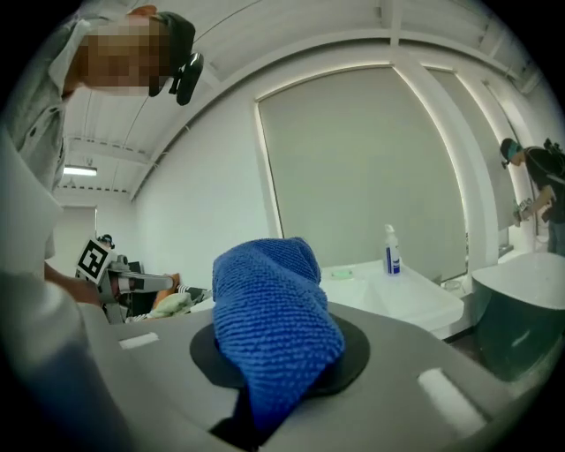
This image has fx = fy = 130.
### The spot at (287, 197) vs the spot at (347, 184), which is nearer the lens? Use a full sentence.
The spot at (287, 197) and the spot at (347, 184) differ in depth, and the closer of them is the spot at (347, 184).

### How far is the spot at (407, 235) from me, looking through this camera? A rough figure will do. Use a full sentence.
From the lens, the spot at (407, 235) is about 714 millimetres away.

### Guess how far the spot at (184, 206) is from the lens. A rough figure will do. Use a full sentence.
The depth of the spot at (184, 206) is 1359 millimetres.

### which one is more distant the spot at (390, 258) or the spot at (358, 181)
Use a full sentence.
Out of the spot at (390, 258) and the spot at (358, 181), the one further from the camera is the spot at (358, 181).

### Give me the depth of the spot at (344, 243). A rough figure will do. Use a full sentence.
The camera is separated from the spot at (344, 243) by 869 millimetres.

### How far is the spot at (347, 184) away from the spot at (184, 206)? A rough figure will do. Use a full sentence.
The estimated distance from the spot at (184, 206) to the spot at (347, 184) is 1681 millimetres.

